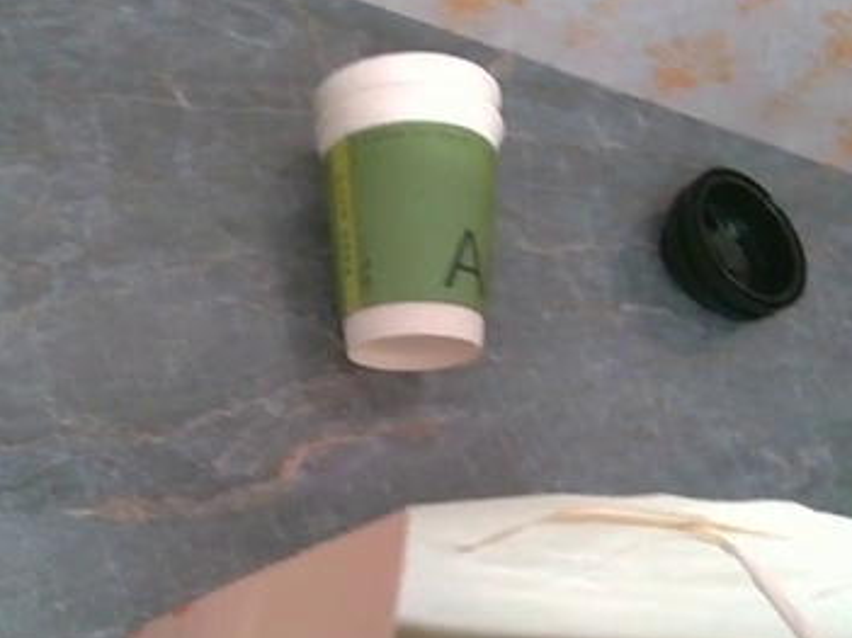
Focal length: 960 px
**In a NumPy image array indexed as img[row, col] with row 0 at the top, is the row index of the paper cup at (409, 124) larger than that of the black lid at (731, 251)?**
no

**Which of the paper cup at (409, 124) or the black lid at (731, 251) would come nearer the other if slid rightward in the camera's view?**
the paper cup

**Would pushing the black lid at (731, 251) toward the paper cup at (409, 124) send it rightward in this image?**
no

